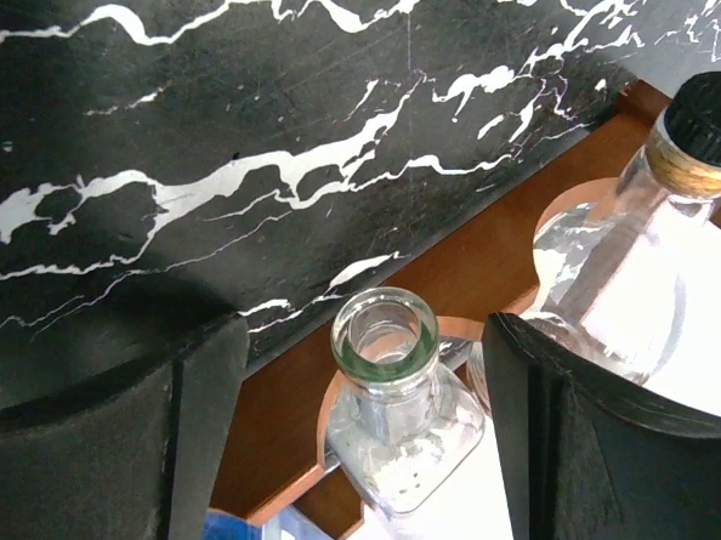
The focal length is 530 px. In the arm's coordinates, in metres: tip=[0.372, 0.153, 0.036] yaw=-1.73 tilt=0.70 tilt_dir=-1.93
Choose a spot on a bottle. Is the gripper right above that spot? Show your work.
Bottle: at (410, 433)
Where the gripper would land: (364, 320)
Gap right in the picture ≈ -0.001 m
Gap up in the picture ≈ -0.050 m
Picture right, in the arm's axes = (cos(yaw), sin(yaw)) = (cos(-1.73), sin(-1.73)) = (-0.159, -0.987)
Picture up, in the arm's axes = (-sin(yaw), cos(yaw)) = (0.987, -0.159)
Move = gap right × picture right + gap up × picture up = -0.001 × (-0.159, -0.987) + (-0.050) × (0.987, -0.159) = (-0.049, 0.009) m
Target = tip + move = (0.372, 0.153) + (-0.049, 0.009) = (0.323, 0.162) m
Distance to move = √((-0.049)² + 0.009²) = 0.050 m
Lined up (within 0.02 m)? 0.050 ≥ 0.02, so no
